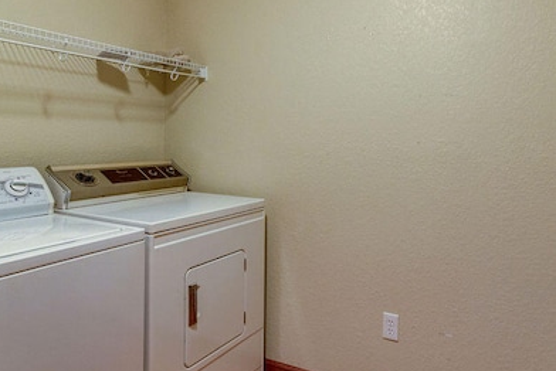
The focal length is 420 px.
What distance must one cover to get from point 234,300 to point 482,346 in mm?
1072

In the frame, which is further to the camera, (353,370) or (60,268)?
(353,370)

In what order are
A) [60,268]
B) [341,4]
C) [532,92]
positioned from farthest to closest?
[341,4] → [532,92] → [60,268]

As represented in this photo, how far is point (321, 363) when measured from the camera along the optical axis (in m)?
2.13

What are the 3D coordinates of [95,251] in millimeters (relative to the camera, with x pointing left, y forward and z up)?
(555, 1327, -196)

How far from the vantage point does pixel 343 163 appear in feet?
6.46

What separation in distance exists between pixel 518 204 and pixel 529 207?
0.13ft

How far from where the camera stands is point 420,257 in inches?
72.2

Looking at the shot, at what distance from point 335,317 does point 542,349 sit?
2.84 ft

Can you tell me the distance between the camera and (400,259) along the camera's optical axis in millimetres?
1880

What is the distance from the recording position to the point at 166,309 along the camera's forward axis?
1.59 metres

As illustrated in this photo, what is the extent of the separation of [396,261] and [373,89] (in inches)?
30.9

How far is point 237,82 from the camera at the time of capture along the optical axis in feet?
7.29

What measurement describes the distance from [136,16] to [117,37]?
0.64ft

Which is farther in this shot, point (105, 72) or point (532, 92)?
point (105, 72)

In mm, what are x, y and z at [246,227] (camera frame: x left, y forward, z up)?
(146, 2002, -191)

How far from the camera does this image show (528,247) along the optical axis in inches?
63.6

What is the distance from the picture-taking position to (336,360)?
6.84ft

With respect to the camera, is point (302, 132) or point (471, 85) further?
point (302, 132)

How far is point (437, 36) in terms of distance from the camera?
66.8 inches

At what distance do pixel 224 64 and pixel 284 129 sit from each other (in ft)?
1.71

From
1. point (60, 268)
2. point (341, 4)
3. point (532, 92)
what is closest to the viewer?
point (60, 268)

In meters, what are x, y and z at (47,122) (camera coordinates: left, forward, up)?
(1.06, 1.95, 0.30)
